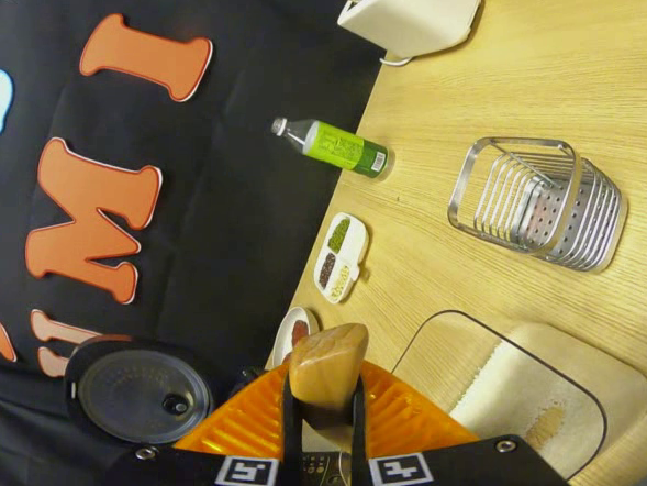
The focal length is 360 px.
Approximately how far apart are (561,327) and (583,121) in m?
0.20

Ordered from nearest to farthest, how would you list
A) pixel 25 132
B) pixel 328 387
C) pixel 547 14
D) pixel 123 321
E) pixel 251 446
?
pixel 251 446 < pixel 328 387 < pixel 547 14 < pixel 25 132 < pixel 123 321

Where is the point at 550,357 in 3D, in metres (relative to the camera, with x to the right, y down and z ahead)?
(0.179, 0.109, 0.224)

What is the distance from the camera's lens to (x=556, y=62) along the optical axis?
10.28 inches

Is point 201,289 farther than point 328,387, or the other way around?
point 201,289

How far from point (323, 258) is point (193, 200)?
1.095ft

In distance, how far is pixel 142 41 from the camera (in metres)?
0.58

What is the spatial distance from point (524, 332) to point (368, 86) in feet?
2.38

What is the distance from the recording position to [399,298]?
476 mm

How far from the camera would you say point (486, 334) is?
0.31 meters

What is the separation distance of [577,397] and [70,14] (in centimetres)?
112.3

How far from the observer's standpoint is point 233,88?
2.259 ft

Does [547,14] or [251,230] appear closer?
[547,14]

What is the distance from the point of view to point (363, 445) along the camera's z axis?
0.08 meters

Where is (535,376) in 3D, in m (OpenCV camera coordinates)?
(0.171, 0.129, 0.231)

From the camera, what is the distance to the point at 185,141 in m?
0.71

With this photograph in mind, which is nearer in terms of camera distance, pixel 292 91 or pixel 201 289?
pixel 292 91

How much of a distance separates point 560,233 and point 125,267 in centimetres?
87.5

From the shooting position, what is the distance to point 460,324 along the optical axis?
1.133ft

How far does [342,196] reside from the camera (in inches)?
30.13

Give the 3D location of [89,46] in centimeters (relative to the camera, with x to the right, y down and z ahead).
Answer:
(-53.9, -48.7, 54.6)

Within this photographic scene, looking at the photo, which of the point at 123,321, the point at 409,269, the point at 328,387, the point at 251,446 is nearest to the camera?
the point at 251,446

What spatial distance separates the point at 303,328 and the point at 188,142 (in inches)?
20.67
